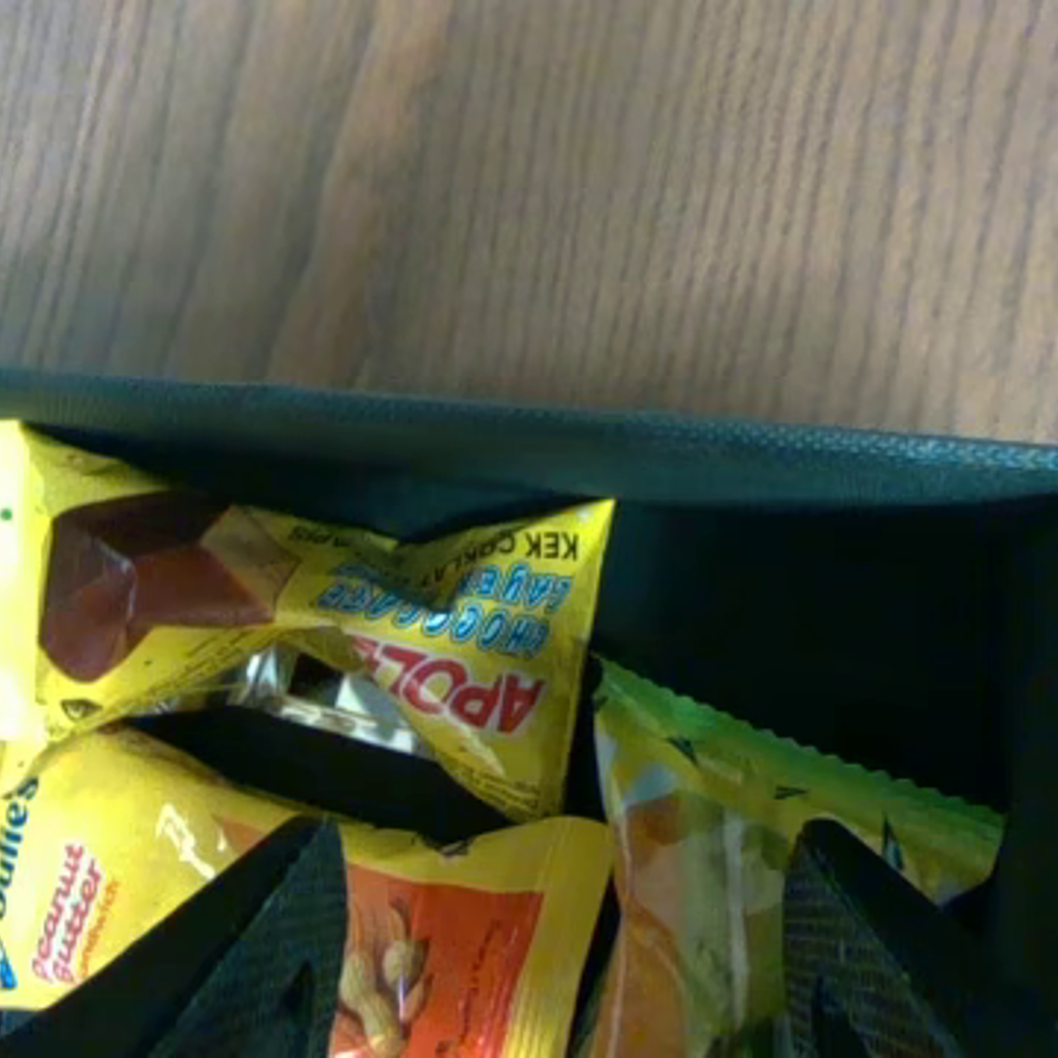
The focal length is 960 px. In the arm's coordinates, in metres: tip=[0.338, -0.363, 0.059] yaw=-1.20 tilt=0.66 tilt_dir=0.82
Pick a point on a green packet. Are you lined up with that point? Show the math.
Green packet: pixel (712, 783)
Going straight down, the gripper lands at: (626, 817)
Gap right in the picture ≈ 0.012 m
Gap up in the picture ≈ 0.005 m
Picture right, in the arm's axes = (cos(yaw), sin(yaw)) = (cos(-1.20), sin(-1.20)) = (0.362, -0.932)
Picture up, in the arm's axes = (-sin(yaw), cos(yaw)) = (0.932, 0.362)
Move = gap right * picture right + gap up * picture up = 0.012 * (0.362, -0.932) + 0.005 * (0.932, 0.362) = (0.009, -0.009) m
Goal = tip + move = (0.338, -0.363) + (0.009, -0.009) = (0.347, -0.372) m
Length of the move = sqrt(0.009^2 + (-0.009)^2) = 0.013 m
Lined up (within 0.02 m)? 0.013 < 0.02, so yes
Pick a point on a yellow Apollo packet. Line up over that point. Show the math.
Yellow Apollo packet: pixel (136, 583)
Going straight down, the gripper lands at: (626, 817)
Gap right in the picture ≈ -0.073 m
Gap up in the picture ≈ 0.030 m
Picture right, in the arm's axes = (cos(yaw), sin(yaw)) = (cos(-1.20), sin(-1.20)) = (0.362, -0.932)
Picture up, in the arm's axes = (-sin(yaw), cos(yaw)) = (0.932, 0.362)
Move = gap right * picture right + gap up * picture up = -0.073 * (0.362, -0.932) + 0.030 * (0.932, 0.362) = (0.002, 0.079) m
Goal = tip + move = (0.338, -0.363) + (0.002, 0.079) = (0.340, -0.284) m
Length of the move = sqrt(0.002^2 + 0.079^2) = 0.079 m
Already lined up (within 0.02 m)? 0.079 >= 0.02, so no
